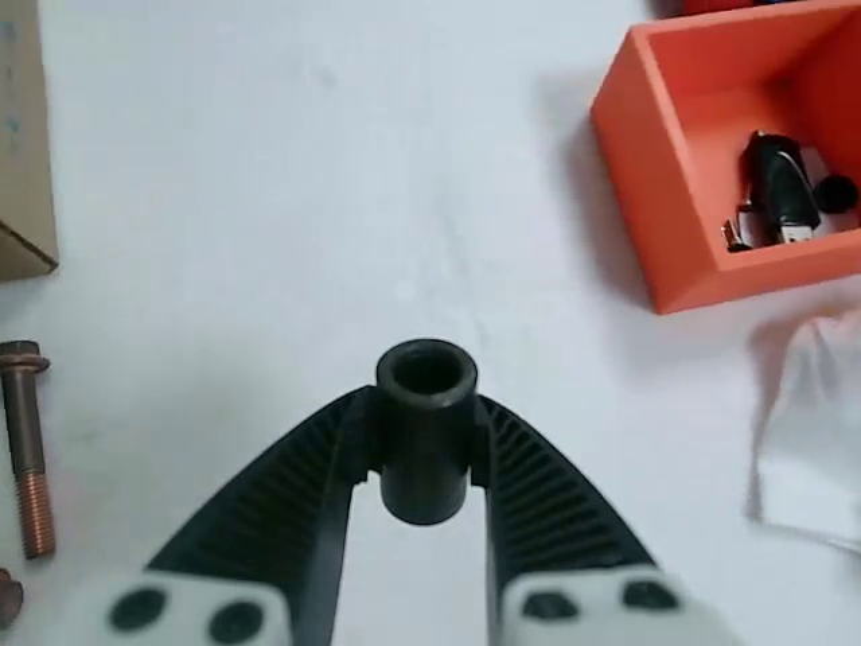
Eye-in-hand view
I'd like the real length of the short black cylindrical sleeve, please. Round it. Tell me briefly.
Looks like 0.04 m.
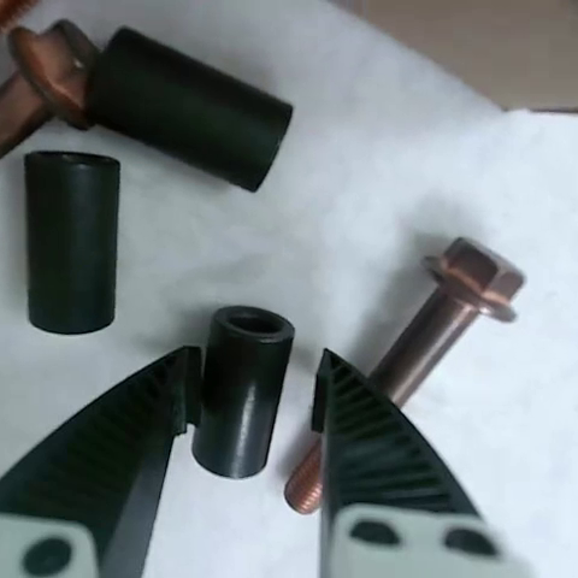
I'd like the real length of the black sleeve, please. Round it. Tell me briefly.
Looks like 0.04 m.
